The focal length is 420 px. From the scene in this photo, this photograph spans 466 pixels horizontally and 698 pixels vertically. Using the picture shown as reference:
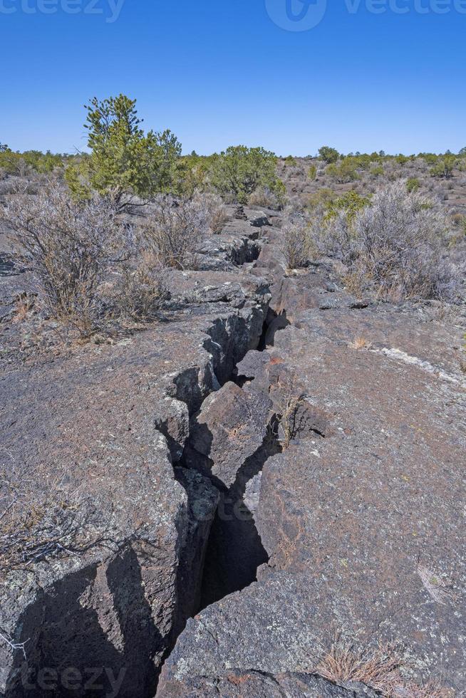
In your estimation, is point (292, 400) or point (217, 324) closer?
point (292, 400)

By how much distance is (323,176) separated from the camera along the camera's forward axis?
31953 mm

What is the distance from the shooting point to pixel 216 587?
3.45 m

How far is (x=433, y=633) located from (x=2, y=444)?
3.01 meters

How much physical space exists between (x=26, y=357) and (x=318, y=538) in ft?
11.1

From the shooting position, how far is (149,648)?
8.71 feet

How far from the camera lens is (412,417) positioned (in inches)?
152

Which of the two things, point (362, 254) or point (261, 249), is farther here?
point (261, 249)

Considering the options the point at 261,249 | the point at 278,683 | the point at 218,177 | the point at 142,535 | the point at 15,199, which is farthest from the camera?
the point at 218,177

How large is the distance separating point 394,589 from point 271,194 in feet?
60.7

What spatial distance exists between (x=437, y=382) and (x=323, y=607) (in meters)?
3.13

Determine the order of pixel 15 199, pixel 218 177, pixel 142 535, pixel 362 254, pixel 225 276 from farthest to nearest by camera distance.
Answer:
pixel 218 177
pixel 362 254
pixel 225 276
pixel 15 199
pixel 142 535

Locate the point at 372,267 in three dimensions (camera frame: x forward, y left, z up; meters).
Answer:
(8.34, -2.79, 1.63)

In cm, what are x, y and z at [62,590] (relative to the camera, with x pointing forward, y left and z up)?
(223, 91, -130)

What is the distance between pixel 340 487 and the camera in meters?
2.97

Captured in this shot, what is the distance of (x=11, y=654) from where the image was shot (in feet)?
6.16

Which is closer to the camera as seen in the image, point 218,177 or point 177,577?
point 177,577

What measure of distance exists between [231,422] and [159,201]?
19.5 ft

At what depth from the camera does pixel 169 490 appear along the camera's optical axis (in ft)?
8.98

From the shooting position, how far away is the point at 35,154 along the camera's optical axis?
101 feet

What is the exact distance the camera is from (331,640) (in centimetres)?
209

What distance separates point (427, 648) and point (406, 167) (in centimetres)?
3608

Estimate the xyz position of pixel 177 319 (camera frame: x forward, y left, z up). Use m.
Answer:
(5.51, 0.74, 0.39)
